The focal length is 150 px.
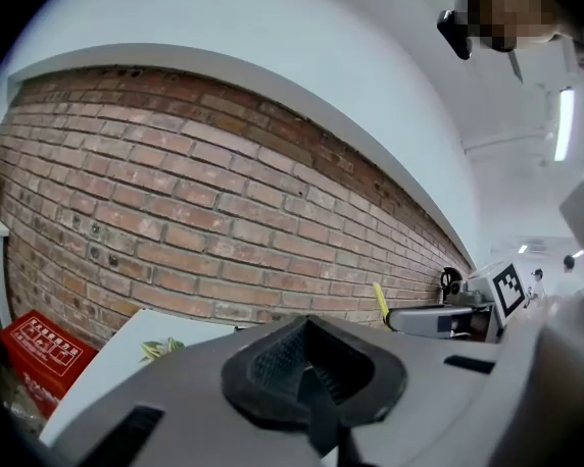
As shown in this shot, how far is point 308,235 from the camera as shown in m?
0.494

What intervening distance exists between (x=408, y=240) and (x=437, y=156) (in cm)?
57.9

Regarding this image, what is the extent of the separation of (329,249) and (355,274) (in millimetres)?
174

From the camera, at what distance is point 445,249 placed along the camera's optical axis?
100.8cm

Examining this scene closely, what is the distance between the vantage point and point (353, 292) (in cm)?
57.0

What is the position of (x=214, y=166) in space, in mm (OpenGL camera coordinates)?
(-215, 185, -388)

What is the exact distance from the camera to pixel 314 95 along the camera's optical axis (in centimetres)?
34.0

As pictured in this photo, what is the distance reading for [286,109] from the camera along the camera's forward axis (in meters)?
0.456

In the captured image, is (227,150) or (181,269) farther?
(227,150)

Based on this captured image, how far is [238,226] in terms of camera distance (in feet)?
1.361

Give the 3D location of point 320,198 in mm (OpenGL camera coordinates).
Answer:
(94, 120, -509)

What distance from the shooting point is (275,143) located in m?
0.449

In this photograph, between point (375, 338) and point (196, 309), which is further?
point (196, 309)

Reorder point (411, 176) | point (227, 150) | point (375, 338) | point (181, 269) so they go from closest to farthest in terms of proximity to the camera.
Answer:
point (375, 338) → point (181, 269) → point (227, 150) → point (411, 176)

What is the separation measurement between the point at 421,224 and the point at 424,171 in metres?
0.382

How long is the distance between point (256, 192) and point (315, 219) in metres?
0.208

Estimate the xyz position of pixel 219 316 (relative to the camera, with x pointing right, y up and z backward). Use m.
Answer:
(-0.211, -0.235, -0.388)

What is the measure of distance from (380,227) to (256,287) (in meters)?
0.566

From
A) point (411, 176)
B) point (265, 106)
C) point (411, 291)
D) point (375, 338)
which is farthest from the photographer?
point (411, 291)

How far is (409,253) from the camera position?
736 millimetres

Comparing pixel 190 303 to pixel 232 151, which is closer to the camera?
pixel 190 303

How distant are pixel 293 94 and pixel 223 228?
0.431 m

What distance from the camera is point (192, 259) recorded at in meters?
0.368
